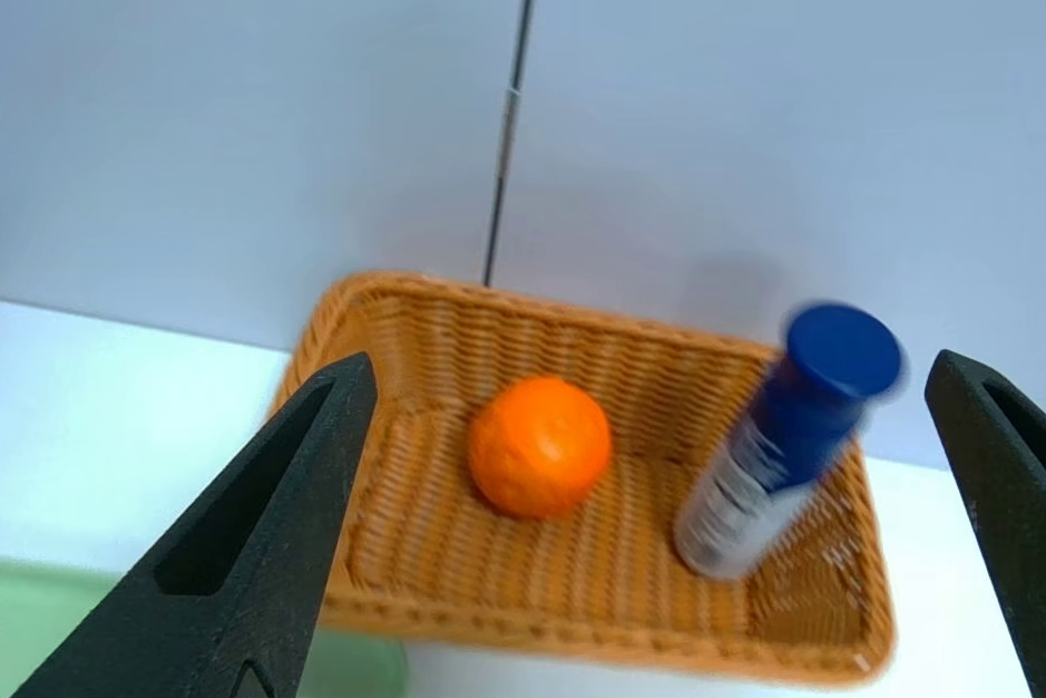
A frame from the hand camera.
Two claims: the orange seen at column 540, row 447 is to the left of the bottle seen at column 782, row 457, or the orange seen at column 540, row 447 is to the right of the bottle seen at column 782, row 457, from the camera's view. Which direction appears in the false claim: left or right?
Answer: right
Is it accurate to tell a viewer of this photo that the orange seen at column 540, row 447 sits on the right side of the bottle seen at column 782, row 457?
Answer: no
